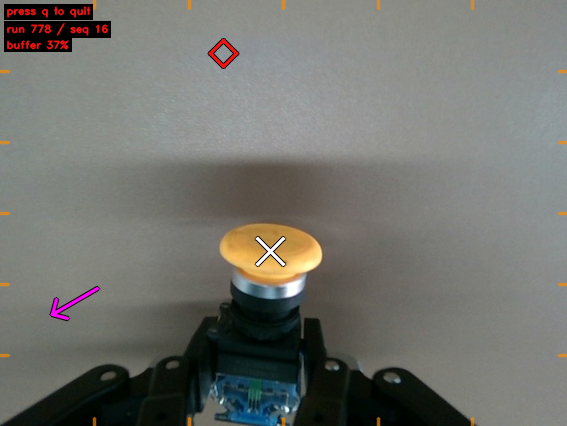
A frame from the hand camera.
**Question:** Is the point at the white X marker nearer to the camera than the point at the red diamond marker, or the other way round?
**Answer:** the point at the white X marker

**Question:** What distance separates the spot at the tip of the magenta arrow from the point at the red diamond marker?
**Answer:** about 15.7 cm

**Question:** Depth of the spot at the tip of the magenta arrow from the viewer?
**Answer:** about 17.5 cm

